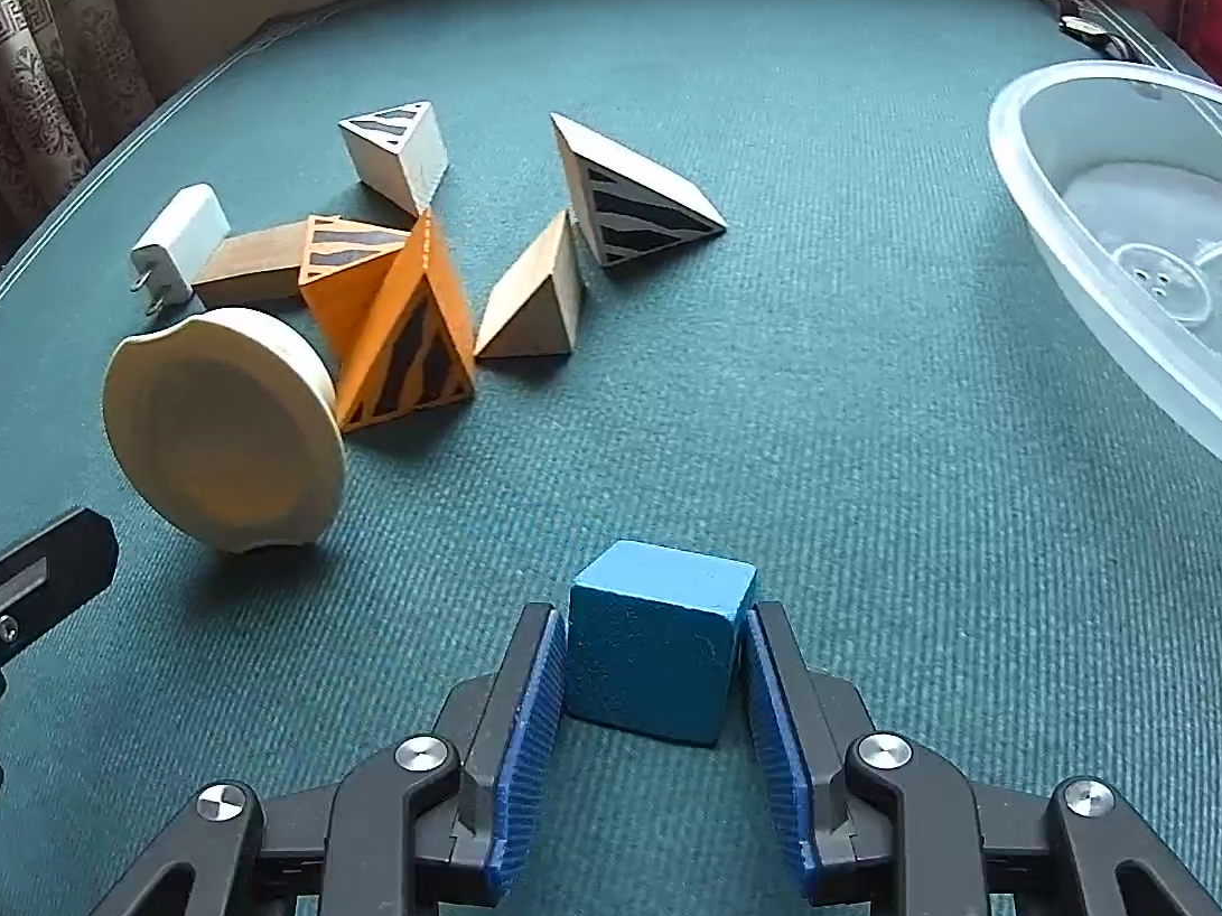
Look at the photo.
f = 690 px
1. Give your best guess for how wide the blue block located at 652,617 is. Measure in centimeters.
3.0 cm
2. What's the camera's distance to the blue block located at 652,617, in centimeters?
11.7 cm
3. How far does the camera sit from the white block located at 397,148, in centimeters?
21.2 cm
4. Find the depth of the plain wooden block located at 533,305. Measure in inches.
6.6 in
